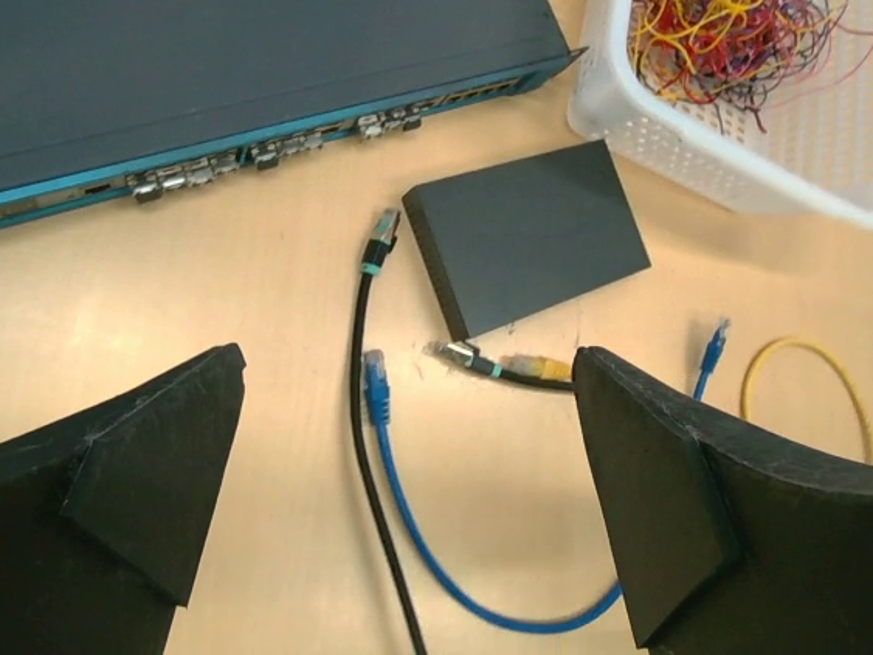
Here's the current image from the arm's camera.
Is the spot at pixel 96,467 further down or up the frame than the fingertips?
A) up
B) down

B) down

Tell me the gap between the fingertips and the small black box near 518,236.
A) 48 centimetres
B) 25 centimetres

B) 25 centimetres

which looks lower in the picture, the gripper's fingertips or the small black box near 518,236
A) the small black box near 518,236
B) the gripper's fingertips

B) the gripper's fingertips

